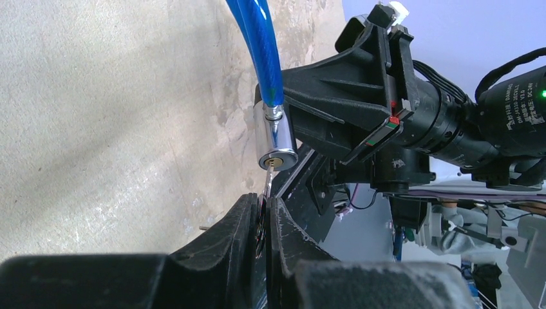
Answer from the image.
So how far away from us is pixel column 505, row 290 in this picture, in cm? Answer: 248.2 centimetres
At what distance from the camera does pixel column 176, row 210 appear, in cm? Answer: 23.3 centimetres
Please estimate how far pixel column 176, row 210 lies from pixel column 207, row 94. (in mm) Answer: 111 millimetres
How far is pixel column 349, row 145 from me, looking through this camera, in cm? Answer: 21.3 centimetres
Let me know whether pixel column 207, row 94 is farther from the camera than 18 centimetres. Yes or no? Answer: yes
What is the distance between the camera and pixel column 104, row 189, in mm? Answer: 186 millimetres
